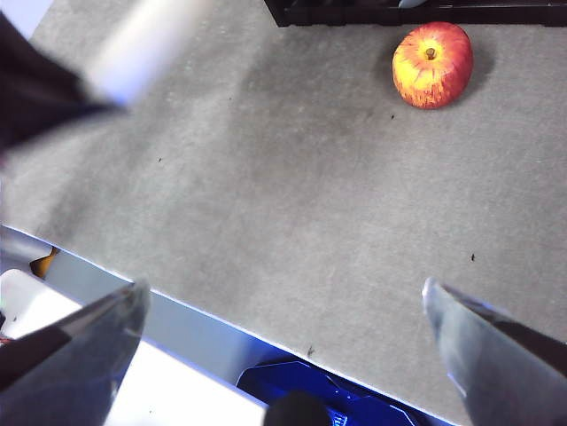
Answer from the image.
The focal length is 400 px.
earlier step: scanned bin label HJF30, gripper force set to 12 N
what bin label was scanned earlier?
the bin label scanned earlier was HJF30.

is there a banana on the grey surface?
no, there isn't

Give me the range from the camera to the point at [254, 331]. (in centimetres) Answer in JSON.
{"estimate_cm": 38.8}

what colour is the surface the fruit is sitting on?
grey

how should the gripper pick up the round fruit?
close the fingers gently around its sides so it doesn't bruise or roll away.

